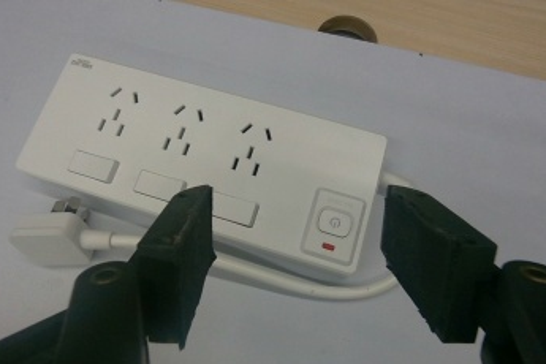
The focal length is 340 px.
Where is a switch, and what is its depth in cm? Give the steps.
Location: (336, 222)
Edges: (318, 218), (350, 227)
Apparent size = sqrt((350 - 318)**2 + (227 - 218)**2) = 33 px
Actual size ~ 1.8 cm
Depth = focal length * actual size / apparent size = 340 * 1.8 / 33 = 18.5 cm
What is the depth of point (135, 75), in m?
0.220
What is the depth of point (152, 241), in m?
0.072
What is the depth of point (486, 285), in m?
0.070
